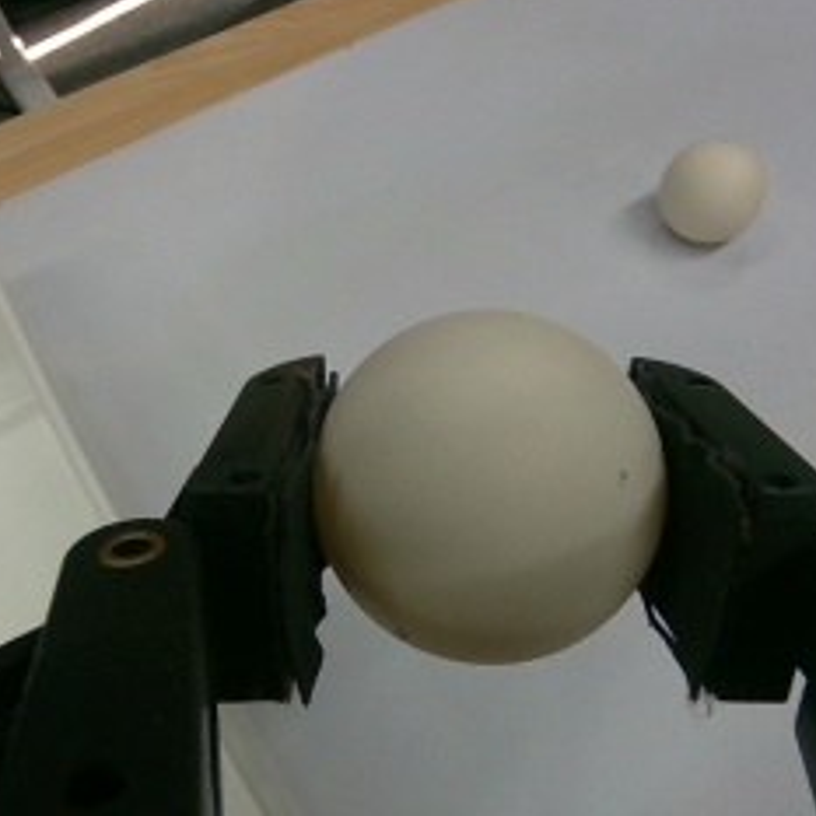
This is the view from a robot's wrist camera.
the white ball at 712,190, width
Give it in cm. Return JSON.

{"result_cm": 3.9}

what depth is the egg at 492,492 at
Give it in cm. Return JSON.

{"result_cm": 7.9}

